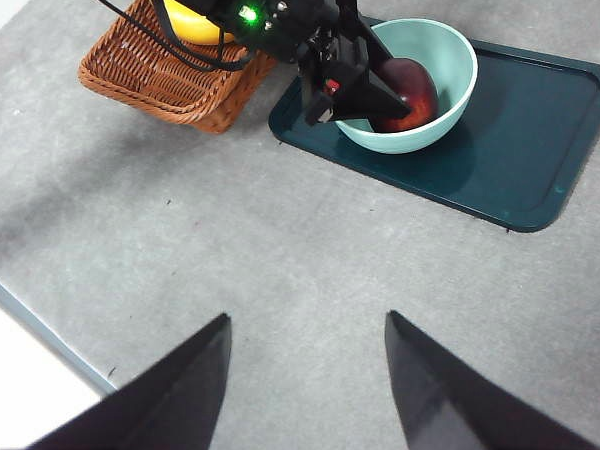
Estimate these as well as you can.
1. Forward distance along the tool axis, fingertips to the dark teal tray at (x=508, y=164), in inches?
Around 9.4 in forward.
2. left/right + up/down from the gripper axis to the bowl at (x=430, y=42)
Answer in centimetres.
Move 10.3 cm to the right and 7.3 cm up.
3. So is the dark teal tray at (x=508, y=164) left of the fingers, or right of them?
Confirmed: right.
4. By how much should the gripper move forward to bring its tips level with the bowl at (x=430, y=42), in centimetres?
The bowl at (x=430, y=42): 29.8 cm.
